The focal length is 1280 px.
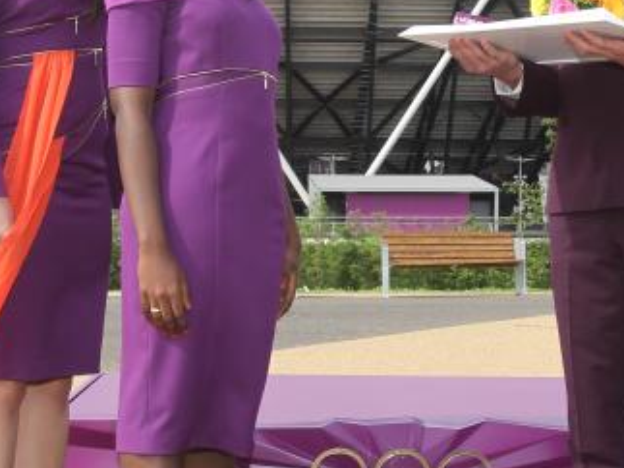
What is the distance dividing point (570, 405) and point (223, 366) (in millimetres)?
680

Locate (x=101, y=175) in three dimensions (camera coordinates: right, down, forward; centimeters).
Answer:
(-39, -11, 238)

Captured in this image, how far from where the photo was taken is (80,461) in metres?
2.62

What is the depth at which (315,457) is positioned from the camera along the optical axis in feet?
8.65

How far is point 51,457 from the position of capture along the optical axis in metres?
2.44

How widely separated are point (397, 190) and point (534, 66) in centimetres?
3078

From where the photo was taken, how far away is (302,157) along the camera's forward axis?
37.0 m

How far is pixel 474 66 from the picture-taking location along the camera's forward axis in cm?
225

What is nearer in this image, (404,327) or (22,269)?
(22,269)

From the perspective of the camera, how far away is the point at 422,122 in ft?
116

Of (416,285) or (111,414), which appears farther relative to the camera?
(416,285)

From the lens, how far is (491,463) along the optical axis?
2600 millimetres

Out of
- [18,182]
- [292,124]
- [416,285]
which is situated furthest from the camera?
[292,124]

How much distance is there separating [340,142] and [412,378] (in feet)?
107

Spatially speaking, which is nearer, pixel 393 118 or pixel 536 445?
pixel 536 445

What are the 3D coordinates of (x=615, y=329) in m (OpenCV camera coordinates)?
(0.55, 0.17, 2.32)

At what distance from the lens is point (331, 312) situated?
1239cm

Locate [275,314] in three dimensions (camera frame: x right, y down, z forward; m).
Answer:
(-0.06, 0.14, 2.23)

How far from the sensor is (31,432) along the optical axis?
2423mm

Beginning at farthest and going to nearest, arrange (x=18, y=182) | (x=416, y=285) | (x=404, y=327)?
(x=416, y=285) > (x=404, y=327) > (x=18, y=182)

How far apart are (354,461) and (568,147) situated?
0.78 metres

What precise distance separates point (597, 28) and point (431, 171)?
36.2m

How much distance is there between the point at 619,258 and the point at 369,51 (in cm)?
2992
